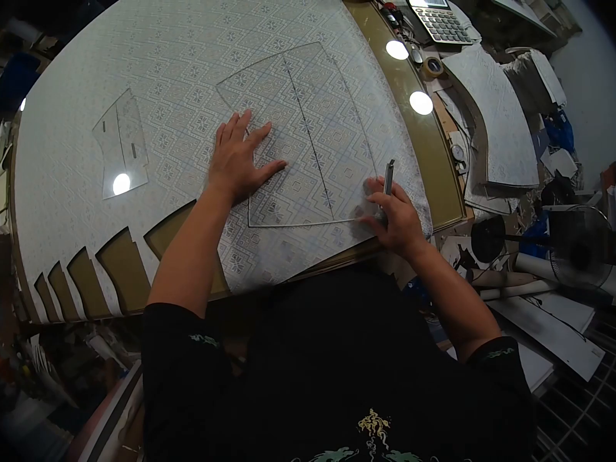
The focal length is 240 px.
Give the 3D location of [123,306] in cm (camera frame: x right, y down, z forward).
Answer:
(-46.7, 19.6, 44.1)

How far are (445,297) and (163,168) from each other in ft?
1.935

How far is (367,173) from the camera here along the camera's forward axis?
42.6 centimetres

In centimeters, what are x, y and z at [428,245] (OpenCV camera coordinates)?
(21.6, 2.7, 38.5)

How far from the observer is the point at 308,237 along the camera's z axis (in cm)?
43.8

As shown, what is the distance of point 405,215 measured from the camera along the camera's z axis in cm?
37.6

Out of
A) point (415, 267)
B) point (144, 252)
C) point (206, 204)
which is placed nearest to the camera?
point (206, 204)

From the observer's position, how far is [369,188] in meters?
0.424

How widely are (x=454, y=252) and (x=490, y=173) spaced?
1171 millimetres

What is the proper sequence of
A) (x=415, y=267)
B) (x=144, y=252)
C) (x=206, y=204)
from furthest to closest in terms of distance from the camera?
(x=144, y=252), (x=415, y=267), (x=206, y=204)

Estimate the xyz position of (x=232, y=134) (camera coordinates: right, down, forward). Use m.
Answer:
(-0.136, -0.175, 0.388)

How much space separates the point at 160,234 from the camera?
431mm

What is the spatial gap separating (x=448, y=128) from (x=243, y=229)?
51.5 centimetres

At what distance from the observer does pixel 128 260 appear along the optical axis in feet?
1.415

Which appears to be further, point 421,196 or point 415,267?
point 421,196

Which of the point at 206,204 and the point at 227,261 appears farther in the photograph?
the point at 227,261

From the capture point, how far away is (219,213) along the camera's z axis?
0.358m

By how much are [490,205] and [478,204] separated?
4.4 cm

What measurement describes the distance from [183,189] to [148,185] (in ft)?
0.295

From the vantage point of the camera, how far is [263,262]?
1.431 ft

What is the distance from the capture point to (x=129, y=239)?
428 mm

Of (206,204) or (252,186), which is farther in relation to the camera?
(252,186)

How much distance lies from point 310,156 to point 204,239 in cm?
23.8
